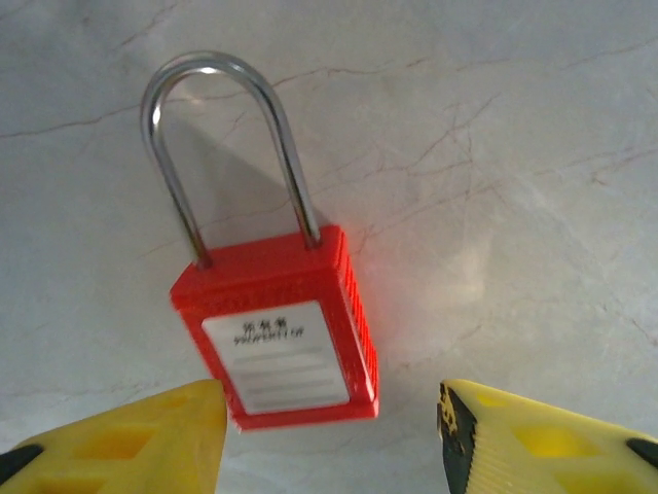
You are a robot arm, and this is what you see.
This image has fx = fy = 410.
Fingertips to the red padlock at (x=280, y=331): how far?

2.1 cm

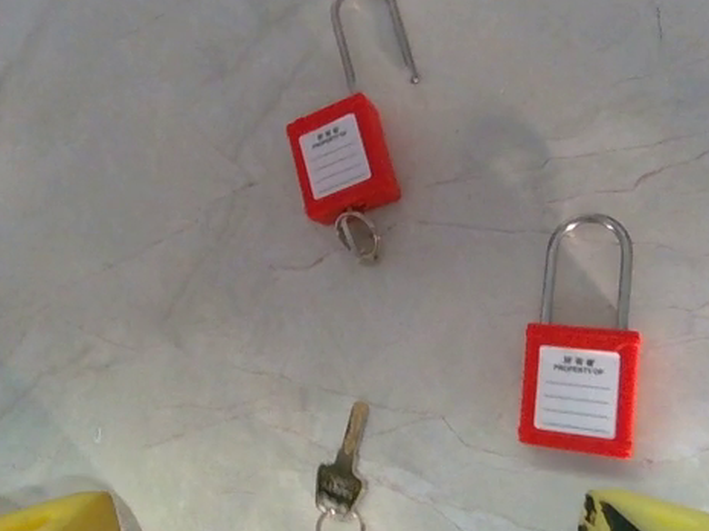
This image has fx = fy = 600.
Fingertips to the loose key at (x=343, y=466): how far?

17.8 cm

